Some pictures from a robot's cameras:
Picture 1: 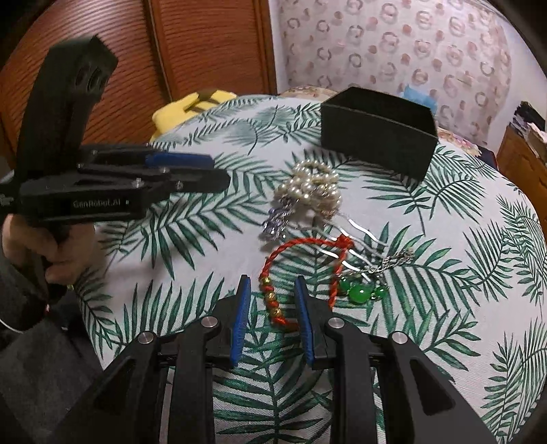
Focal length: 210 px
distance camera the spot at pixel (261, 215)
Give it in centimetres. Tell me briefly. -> Maybe 17.5 cm.
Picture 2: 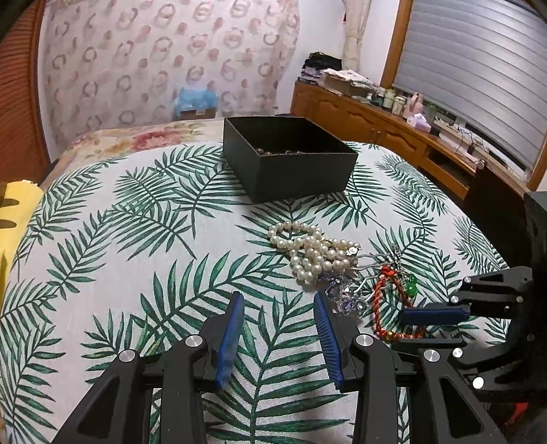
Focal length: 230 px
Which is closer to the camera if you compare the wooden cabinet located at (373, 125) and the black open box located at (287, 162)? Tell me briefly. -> That would be the black open box.
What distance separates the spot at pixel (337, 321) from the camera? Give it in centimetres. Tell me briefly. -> The spot at pixel (337, 321) sits about 8.9 cm away.
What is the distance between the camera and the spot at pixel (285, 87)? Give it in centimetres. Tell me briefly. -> Maybe 204.5 cm.
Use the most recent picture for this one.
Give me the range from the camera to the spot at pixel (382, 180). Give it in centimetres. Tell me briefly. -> 34.1 cm, roughly.
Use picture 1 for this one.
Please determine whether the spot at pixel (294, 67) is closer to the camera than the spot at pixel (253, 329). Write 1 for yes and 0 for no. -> 0
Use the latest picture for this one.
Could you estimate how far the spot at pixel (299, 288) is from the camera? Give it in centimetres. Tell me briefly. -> Estimated at 17.0 cm.
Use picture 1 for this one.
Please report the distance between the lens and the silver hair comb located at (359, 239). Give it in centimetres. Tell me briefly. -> 14.8 cm or so.
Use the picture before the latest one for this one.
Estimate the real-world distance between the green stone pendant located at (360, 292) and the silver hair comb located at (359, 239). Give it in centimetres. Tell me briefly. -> approx 4.3 cm
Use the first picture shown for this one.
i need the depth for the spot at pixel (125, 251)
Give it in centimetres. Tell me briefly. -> I'd estimate 16.4 cm.
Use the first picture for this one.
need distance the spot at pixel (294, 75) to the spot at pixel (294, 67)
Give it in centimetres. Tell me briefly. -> Around 10.5 cm.
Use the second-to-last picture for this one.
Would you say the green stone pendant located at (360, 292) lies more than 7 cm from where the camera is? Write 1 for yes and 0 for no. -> 1
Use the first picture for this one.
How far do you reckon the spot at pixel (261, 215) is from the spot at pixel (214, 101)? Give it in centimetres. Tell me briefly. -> My estimate is 67.0 cm.
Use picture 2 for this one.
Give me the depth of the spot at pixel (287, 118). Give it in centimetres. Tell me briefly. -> Estimated at 31.5 cm.
